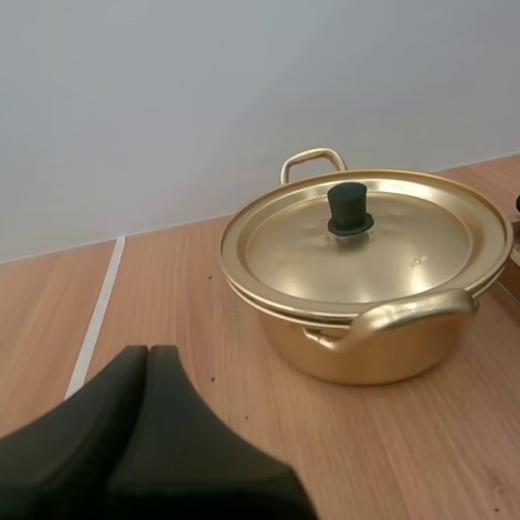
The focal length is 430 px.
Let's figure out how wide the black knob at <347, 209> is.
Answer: 0.020 meters
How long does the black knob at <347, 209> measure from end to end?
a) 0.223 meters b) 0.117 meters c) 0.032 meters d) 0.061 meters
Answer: c) 0.032 meters
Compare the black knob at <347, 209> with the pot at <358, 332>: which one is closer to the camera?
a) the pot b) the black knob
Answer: a) the pot
